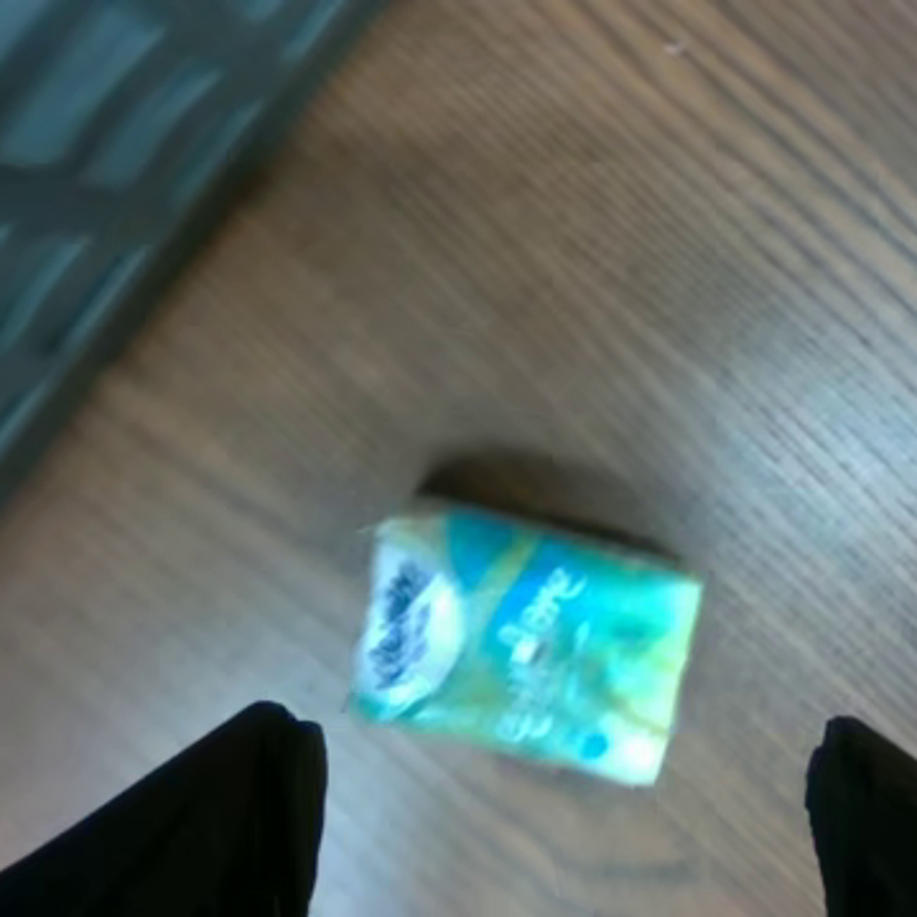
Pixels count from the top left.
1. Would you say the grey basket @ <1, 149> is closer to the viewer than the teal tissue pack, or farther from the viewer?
closer
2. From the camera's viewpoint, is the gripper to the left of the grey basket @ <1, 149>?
no
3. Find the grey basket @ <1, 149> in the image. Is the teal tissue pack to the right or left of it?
right
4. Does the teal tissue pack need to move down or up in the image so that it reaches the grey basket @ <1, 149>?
up
